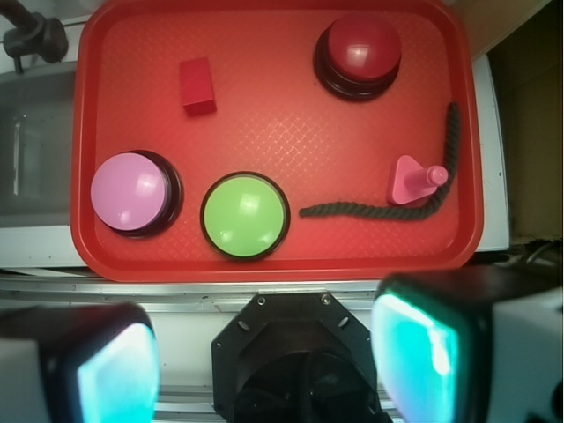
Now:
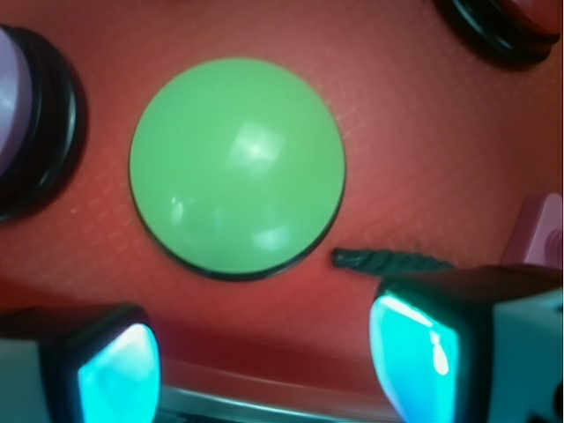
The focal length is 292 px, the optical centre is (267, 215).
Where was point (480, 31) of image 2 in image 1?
[347, 93]
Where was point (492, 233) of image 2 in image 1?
[376, 184]
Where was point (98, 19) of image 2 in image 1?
[174, 140]
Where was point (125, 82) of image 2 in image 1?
[195, 164]
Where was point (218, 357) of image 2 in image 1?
[263, 267]
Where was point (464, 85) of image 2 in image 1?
[344, 118]
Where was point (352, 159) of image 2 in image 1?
[298, 169]
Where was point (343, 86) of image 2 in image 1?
[286, 139]
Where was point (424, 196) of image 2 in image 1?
[336, 176]
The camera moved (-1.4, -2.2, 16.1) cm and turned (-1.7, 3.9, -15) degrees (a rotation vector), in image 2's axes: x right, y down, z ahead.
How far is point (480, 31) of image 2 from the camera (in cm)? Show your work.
Match in image 1: (347, 93)
Lens distortion: too large to triangulate
Estimated depth: about 12.5 cm
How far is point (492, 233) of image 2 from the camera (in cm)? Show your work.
Match in image 1: (376, 184)
Lens distortion: too large to triangulate
Estimated depth: about 13.5 cm
